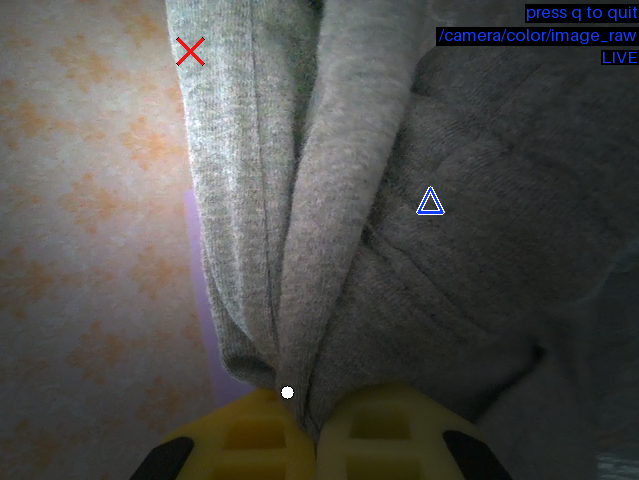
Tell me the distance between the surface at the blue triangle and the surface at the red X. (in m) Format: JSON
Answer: {"result_m": 0.053}
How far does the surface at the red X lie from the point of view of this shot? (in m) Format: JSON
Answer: {"result_m": 0.074}
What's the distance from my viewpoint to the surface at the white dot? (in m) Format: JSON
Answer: {"result_m": 0.069}
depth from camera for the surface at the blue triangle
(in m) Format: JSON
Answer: {"result_m": 0.073}
